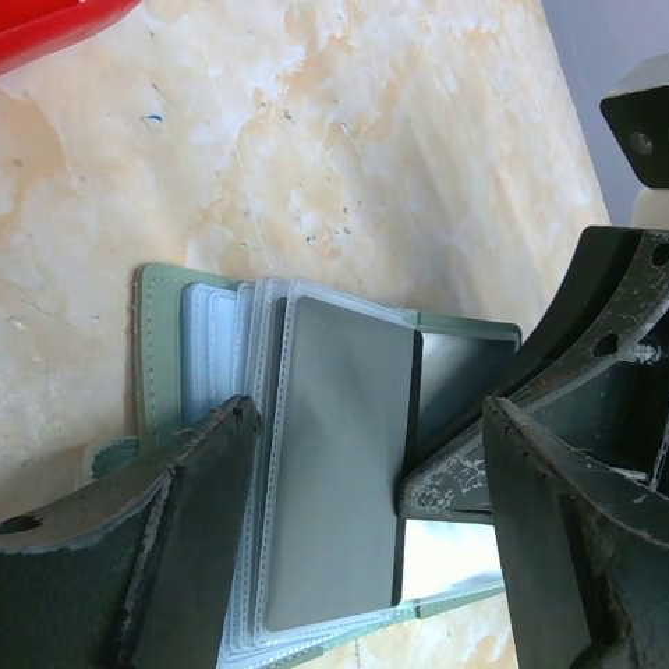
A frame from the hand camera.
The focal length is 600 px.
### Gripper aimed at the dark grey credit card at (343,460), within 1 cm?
No

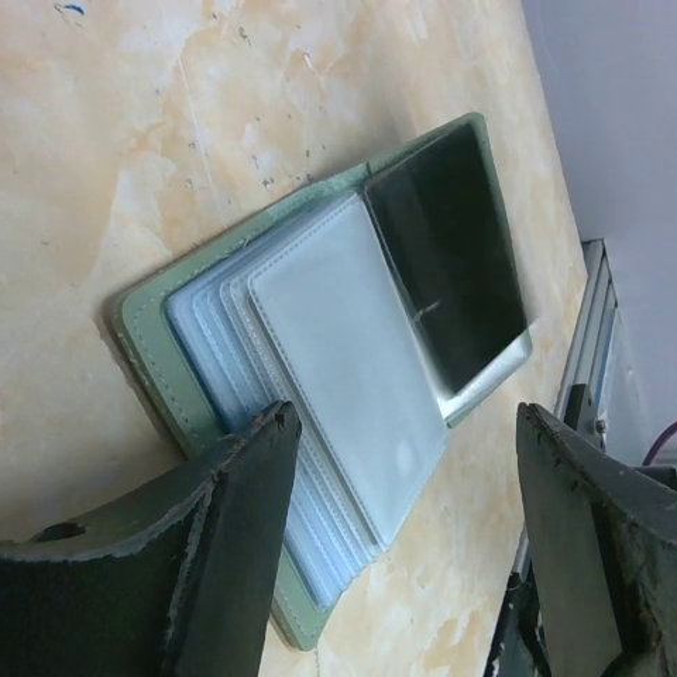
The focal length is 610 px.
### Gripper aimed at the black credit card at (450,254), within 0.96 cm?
No

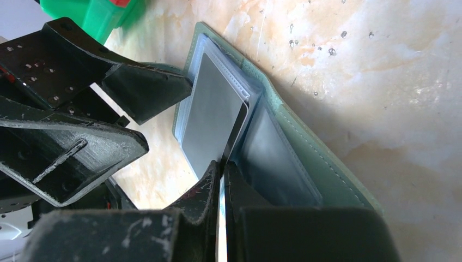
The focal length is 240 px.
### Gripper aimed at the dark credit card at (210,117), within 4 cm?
Yes

